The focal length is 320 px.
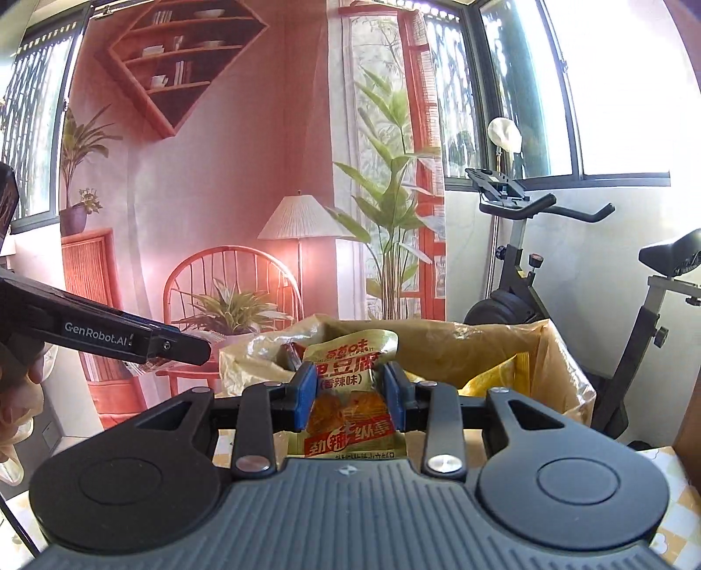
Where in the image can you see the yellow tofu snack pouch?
[351, 373]

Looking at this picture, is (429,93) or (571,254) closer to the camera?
(429,93)

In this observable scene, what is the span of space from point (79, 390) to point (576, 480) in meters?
1.166

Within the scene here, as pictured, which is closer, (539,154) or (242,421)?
(242,421)

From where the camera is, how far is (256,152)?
809 mm

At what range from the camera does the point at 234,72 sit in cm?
73.7

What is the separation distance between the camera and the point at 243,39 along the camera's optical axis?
0.721m

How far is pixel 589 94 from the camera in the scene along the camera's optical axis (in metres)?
0.906

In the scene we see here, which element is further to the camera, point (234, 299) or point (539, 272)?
point (539, 272)

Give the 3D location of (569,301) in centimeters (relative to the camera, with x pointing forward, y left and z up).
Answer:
(109.5, -88.8, -5.0)

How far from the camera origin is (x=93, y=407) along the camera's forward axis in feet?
2.474

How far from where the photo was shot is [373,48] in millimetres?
858

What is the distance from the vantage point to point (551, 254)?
116.8 cm

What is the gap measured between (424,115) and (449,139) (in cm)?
68.5

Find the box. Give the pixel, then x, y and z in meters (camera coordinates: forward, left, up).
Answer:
(548, 351), at (0.281, -0.202, -0.063)

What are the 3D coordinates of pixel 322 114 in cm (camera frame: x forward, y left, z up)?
(84.8, 7.5, 50.2)

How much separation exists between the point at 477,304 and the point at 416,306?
1.228ft

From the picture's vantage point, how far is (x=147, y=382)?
2.637 feet

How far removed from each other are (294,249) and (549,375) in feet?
2.429
